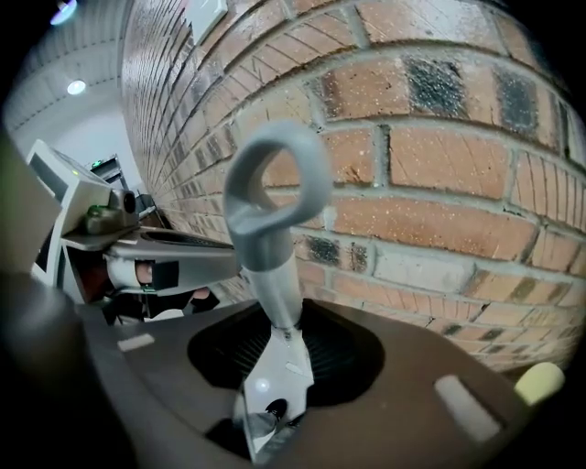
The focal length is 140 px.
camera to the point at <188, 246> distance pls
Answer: It's roughly 0.088 metres from the lens.
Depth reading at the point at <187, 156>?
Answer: The depth is 0.281 metres.
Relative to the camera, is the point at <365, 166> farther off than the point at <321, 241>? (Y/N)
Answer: N
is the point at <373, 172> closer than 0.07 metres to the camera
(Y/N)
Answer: N
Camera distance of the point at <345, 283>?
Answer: The depth is 0.204 metres.
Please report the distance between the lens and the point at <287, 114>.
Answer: 0.117 metres, roughly.
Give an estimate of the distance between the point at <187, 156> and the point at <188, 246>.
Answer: Best guess: 0.345 metres.
